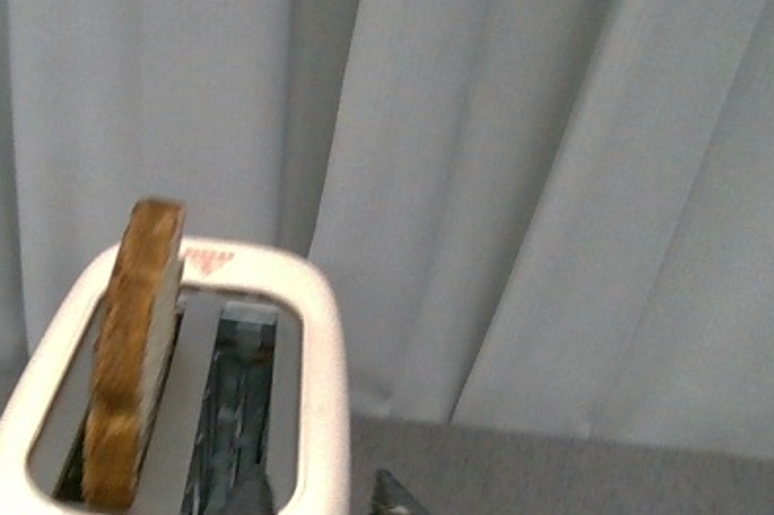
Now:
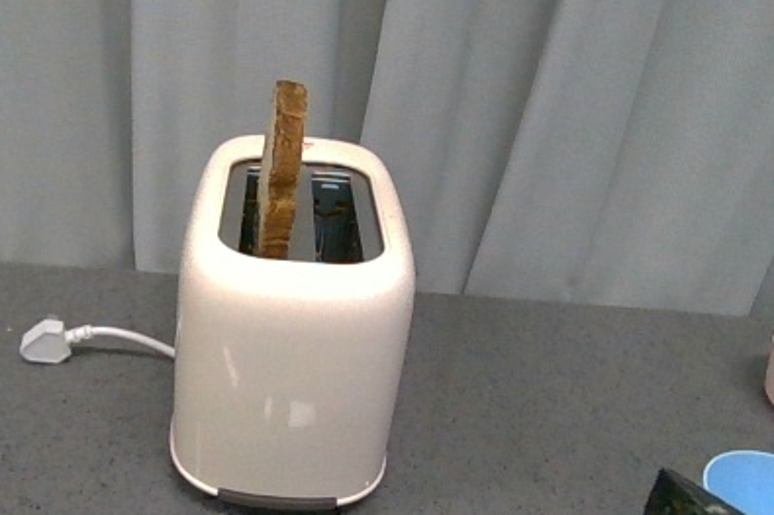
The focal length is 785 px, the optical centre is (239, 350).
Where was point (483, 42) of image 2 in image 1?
[483, 108]
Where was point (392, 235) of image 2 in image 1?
[314, 457]
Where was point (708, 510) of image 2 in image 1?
on the gripper
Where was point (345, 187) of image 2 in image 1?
[270, 329]
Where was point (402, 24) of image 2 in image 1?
[371, 82]
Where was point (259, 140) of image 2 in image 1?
hidden
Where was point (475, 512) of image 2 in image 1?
out of view
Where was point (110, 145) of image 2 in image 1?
out of view
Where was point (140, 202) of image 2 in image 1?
[29, 295]
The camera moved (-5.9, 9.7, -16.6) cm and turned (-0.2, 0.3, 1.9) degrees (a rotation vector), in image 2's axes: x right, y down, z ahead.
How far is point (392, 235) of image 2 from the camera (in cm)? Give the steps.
Same point in image 1: (314, 457)
Lens distortion: small
With the camera's turn undone = (314, 457) rotated by (0.2, -0.3, -1.9) degrees = (313, 452)
Shift in y = 452 - 235 = 217 px
Pixels from centre = 452 - 350 = 102 px
Depth = (focal length * move down - pixels from centre * move ahead) / shift = (785 * 9.7 - 102 * (-16.6)) / 217 = (7614.5 - (-1693.2)) / 217 = 9307.7 / 217 = 42.9 cm
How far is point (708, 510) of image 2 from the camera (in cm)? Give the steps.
Same point in image 1: it moves with the camera, so can't triangulate
Depth by eye ~ 8.7 cm
